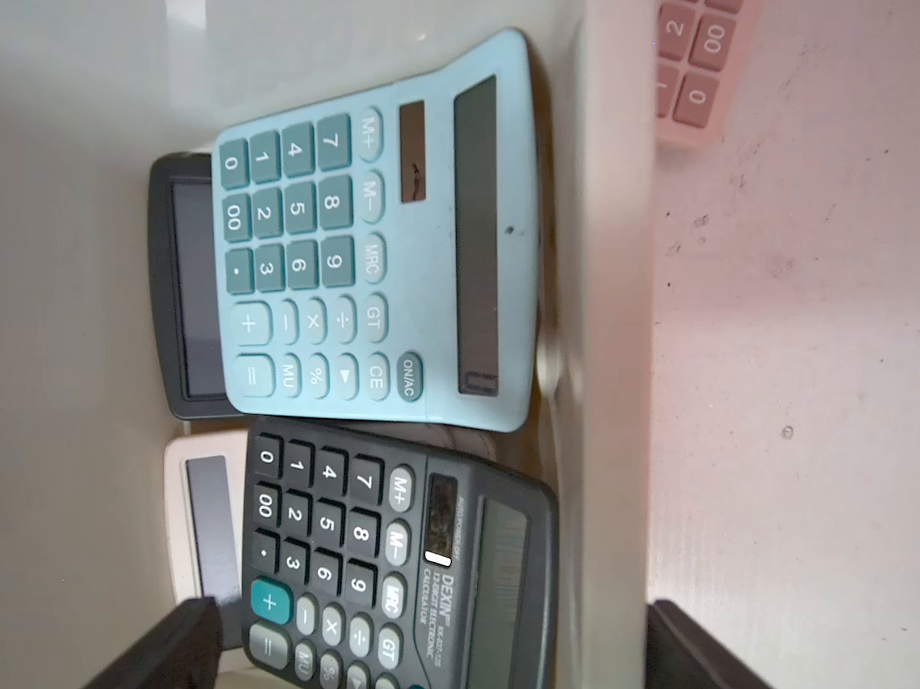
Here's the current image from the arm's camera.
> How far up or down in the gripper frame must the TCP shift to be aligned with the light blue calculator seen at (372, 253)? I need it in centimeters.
5.6 up
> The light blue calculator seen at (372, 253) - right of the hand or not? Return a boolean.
False
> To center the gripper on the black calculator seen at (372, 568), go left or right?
left
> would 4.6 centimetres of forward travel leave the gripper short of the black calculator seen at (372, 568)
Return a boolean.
True
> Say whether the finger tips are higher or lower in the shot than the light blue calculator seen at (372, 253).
Lower
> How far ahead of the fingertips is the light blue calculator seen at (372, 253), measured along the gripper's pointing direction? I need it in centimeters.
10.3
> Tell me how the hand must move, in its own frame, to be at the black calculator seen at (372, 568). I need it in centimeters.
2.7 left; 5.5 down; 6.3 forward
